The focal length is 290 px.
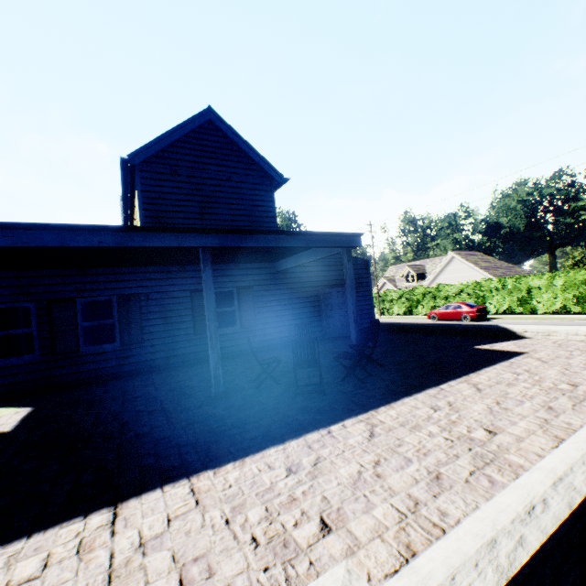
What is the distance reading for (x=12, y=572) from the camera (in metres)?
2.25

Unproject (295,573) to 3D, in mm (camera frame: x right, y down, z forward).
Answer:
(16, 1921, 2006)

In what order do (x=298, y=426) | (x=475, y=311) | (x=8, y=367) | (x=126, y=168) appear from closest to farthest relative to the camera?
(x=298, y=426), (x=8, y=367), (x=126, y=168), (x=475, y=311)

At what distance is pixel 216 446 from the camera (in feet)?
13.0

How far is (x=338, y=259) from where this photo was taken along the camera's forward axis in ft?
45.6

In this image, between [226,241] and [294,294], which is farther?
[294,294]

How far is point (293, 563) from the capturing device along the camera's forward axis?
82.0 inches

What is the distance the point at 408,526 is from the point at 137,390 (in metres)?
6.98

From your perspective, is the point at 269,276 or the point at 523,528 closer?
the point at 523,528

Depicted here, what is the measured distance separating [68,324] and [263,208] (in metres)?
7.87

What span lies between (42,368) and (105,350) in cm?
158

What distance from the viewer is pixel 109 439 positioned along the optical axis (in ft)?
14.8

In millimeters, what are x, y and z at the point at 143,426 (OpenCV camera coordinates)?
(-2525, 2247, 4941)

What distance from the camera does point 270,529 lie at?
242 centimetres

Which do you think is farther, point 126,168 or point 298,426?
point 126,168

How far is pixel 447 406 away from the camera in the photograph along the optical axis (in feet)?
14.7

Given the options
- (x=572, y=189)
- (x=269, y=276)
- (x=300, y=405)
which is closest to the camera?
(x=300, y=405)

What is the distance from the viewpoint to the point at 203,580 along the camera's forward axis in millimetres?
2016

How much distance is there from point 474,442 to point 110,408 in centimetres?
651

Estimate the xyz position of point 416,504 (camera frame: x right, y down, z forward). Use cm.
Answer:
(107, 183, 254)

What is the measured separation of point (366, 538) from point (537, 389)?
429 centimetres

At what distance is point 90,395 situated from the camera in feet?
24.2

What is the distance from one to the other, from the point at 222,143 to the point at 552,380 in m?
12.2
